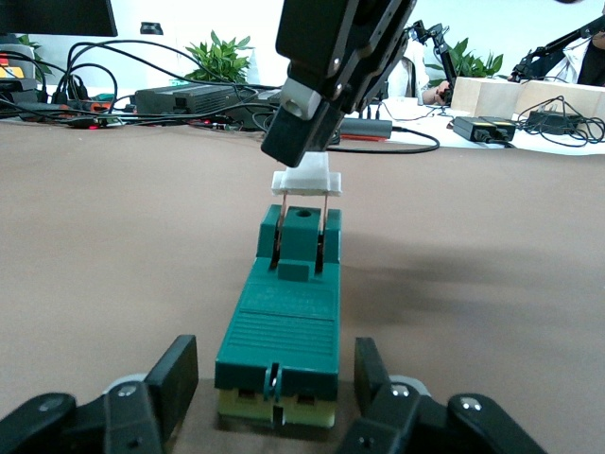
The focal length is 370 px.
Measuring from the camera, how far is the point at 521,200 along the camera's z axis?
0.373 metres

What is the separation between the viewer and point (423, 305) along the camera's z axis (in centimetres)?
20.8

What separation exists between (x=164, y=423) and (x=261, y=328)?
1.76 inches

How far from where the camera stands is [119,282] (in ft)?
0.713

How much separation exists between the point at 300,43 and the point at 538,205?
0.317 m

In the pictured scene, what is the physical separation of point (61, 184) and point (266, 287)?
31.0cm

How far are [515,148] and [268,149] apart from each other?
572 mm

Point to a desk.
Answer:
(142, 180)

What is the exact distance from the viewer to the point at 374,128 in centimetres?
62.2

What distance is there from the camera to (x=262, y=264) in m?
0.181

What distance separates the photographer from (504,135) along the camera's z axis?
66.8 cm

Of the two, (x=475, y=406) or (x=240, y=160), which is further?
(x=240, y=160)

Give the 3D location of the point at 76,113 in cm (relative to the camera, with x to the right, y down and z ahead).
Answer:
(-41.6, -21.3, 65.9)

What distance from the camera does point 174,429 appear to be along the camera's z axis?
0.133 meters

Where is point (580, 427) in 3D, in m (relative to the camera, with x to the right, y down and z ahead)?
(0.106, 0.076, 0.140)

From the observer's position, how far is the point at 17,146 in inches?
19.70

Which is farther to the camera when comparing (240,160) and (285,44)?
(240,160)
